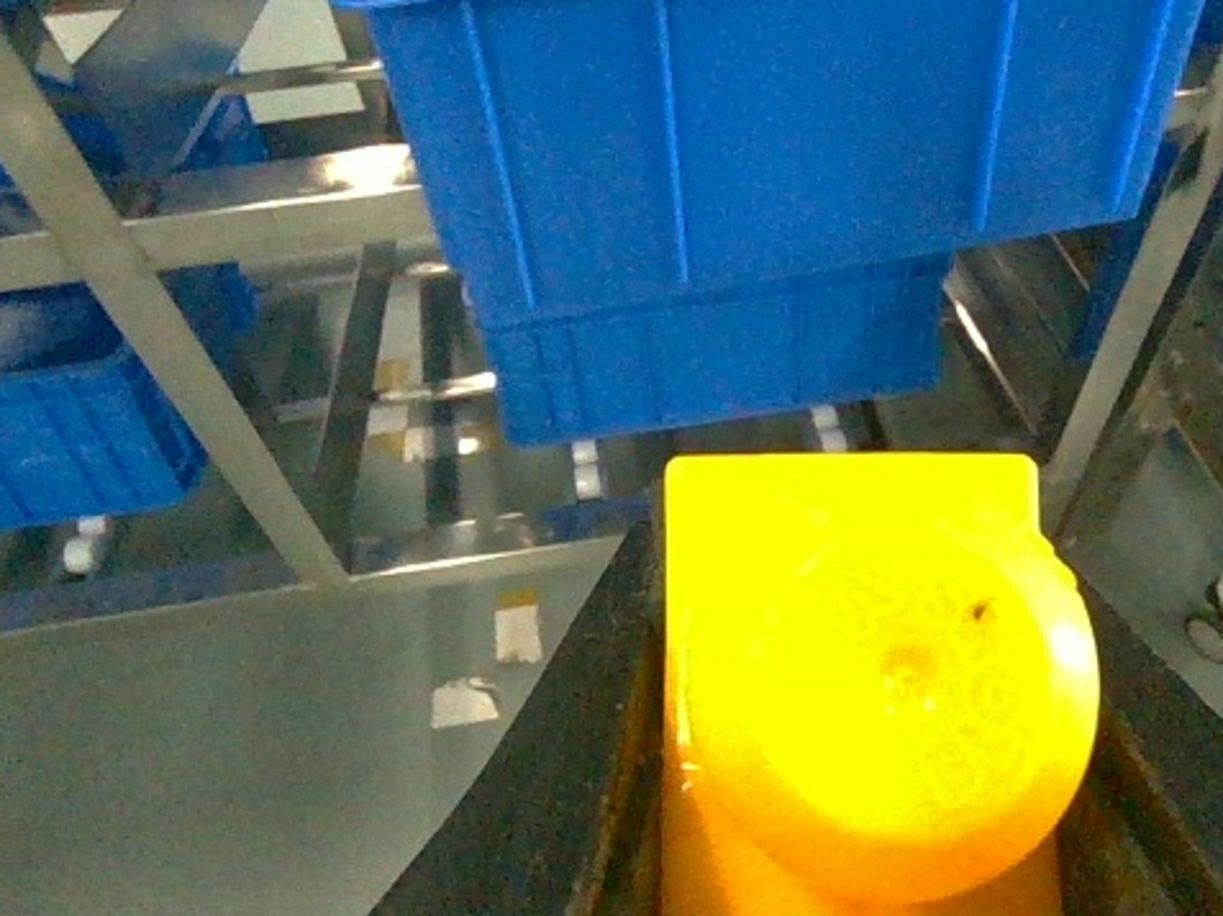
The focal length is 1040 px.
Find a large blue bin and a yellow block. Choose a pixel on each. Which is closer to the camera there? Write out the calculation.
Large blue bin: at (775, 52), depth ~ 38.7 cm
Yellow block: at (878, 678), depth ~ 6.8 cm
Comparison: 6.8 < 38.7
Closer to the camera: yellow block
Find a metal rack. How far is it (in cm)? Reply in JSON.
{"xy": [108, 296], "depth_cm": 59.1}
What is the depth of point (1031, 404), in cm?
97.6
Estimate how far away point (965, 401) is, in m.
1.224
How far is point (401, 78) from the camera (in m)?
0.371
